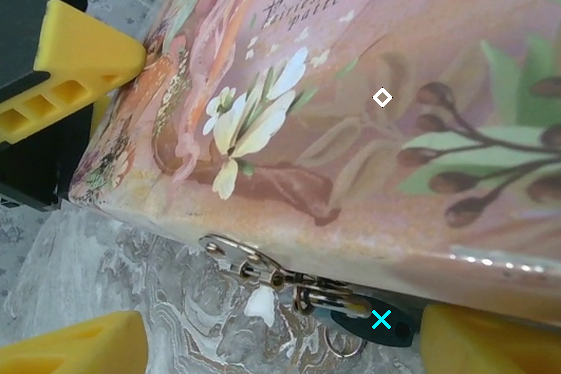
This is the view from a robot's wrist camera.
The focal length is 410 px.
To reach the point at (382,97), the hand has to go right.
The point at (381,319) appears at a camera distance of 10.7 centimetres.
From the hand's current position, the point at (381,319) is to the right.
